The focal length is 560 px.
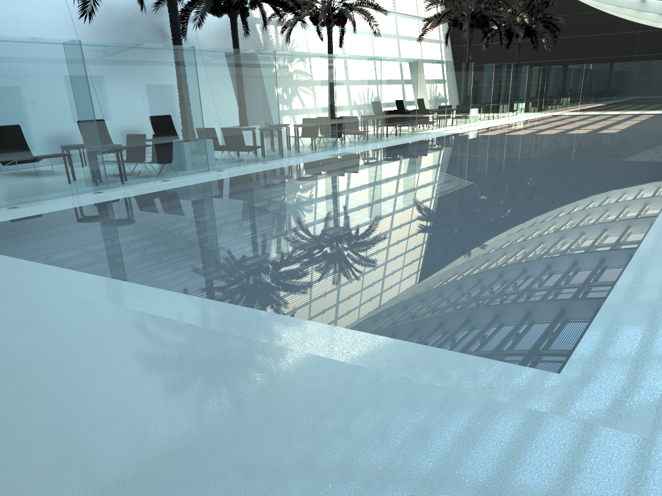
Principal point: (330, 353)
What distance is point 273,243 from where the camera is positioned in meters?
6.86

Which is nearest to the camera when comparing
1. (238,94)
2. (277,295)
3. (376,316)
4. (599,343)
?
(599,343)

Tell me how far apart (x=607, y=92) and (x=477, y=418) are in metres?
37.7

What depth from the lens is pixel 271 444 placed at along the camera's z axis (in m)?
2.83

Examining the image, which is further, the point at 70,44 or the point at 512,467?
the point at 70,44

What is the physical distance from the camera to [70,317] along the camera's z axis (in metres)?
4.62

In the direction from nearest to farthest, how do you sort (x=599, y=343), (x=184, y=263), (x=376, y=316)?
(x=599, y=343), (x=376, y=316), (x=184, y=263)

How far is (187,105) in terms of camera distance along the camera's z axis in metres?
12.6

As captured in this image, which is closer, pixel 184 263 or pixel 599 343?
pixel 599 343

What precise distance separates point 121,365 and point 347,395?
61.8 inches

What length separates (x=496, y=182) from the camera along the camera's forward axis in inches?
419

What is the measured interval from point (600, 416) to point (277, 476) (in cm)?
174

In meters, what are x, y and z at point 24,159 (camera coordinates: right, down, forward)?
(-5.38, -3.39, 9.90)

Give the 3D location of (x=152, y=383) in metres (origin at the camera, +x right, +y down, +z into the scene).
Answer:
(-1.10, 0.19, 3.48)

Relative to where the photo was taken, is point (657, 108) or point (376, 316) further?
point (657, 108)

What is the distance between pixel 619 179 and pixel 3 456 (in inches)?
434

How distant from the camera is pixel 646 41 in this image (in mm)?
32526

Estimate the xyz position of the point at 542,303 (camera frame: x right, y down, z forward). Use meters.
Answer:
(1.74, -0.40, 4.64)

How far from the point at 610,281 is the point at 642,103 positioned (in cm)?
3451

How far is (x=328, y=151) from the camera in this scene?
56.2ft

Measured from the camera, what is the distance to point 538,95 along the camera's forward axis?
34354 mm

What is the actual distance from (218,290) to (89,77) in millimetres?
7817

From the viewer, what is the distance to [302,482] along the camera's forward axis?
2.55 metres
